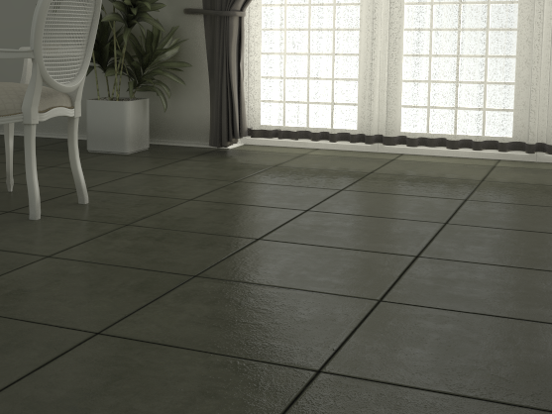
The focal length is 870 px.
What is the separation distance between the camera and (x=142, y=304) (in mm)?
2606

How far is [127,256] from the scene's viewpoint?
3.15m

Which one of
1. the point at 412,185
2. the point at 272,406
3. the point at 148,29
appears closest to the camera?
the point at 272,406

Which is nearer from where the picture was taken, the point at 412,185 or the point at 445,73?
the point at 412,185

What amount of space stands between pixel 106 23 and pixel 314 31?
4.68ft

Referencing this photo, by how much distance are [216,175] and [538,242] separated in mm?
1973

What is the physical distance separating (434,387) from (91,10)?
2507 millimetres

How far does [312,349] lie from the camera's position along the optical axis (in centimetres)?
229

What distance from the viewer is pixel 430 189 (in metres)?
4.63

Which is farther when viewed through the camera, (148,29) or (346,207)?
(148,29)

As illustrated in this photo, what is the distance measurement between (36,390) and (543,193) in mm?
3255

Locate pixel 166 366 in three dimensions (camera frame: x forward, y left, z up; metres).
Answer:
(2.14, 0.26, -0.39)

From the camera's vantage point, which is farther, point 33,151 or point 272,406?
point 33,151

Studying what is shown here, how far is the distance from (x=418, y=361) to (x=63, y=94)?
7.49 ft

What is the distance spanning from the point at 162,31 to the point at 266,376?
389cm

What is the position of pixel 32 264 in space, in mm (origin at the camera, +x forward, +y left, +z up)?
(2998, 845, -203)

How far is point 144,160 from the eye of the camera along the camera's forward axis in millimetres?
5450

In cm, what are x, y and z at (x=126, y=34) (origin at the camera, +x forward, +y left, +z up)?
(543, 95, 110)

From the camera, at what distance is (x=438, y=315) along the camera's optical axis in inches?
102

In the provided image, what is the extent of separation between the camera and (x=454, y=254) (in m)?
3.31

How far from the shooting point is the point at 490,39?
535 centimetres

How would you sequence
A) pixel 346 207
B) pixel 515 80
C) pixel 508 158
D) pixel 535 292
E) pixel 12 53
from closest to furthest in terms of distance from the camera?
pixel 535 292 → pixel 12 53 → pixel 346 207 → pixel 515 80 → pixel 508 158

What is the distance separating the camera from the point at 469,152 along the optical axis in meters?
5.80
